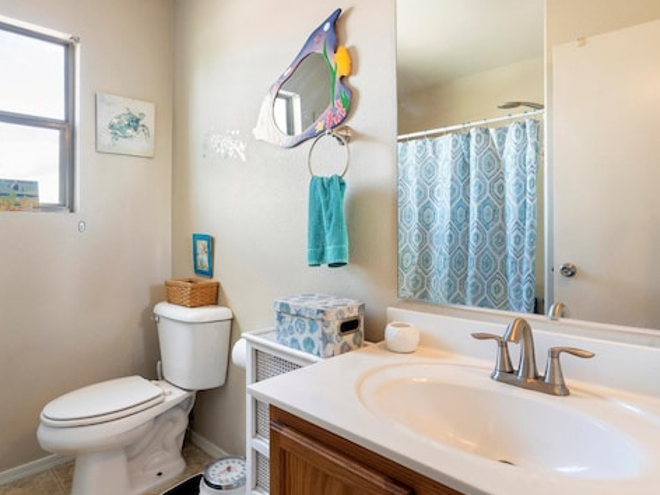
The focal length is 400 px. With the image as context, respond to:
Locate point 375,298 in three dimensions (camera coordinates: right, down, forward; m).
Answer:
(0.14, 0.17, 1.34)

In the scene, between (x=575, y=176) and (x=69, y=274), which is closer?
(x=575, y=176)

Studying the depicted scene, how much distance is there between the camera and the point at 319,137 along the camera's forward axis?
1474 mm

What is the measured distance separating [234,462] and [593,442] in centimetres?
146

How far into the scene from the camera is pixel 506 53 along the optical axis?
1.08 m

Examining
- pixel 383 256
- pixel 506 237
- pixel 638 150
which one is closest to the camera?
pixel 638 150

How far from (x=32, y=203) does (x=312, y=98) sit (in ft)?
4.75

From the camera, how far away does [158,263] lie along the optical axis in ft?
7.42

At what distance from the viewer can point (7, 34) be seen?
1786mm

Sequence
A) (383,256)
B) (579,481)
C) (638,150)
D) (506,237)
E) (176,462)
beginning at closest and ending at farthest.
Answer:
(579,481) → (638,150) → (506,237) → (383,256) → (176,462)

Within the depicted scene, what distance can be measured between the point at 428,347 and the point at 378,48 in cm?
96

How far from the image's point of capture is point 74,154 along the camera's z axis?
196 centimetres

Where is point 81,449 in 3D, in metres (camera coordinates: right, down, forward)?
(-0.97, 0.79, 1.50)

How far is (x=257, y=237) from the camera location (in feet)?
5.75

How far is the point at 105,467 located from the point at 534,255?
5.94ft

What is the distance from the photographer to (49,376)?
188 cm

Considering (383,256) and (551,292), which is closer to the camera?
(551,292)

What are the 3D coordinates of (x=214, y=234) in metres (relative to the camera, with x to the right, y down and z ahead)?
(-0.59, -0.07, 1.99)

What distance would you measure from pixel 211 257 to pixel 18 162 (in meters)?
1.03

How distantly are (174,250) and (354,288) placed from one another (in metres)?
1.37

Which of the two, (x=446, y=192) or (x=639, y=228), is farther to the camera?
(x=446, y=192)

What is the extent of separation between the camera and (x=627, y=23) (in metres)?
0.92

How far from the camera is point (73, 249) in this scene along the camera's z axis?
6.32 ft
